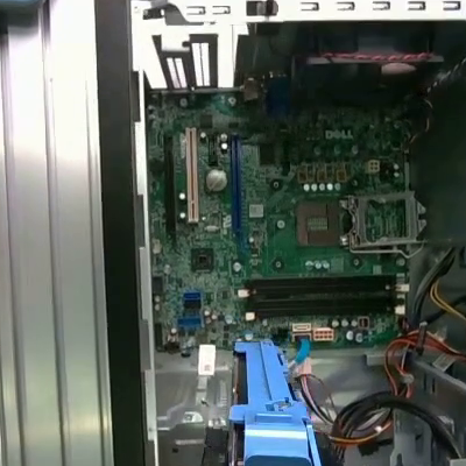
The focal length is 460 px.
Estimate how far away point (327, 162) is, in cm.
43.4
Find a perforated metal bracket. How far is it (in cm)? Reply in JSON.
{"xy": [439, 5], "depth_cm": 27.9}
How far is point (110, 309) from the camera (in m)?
0.28
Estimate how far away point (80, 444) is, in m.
0.45
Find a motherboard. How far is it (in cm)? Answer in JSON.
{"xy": [286, 220], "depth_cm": 43.5}
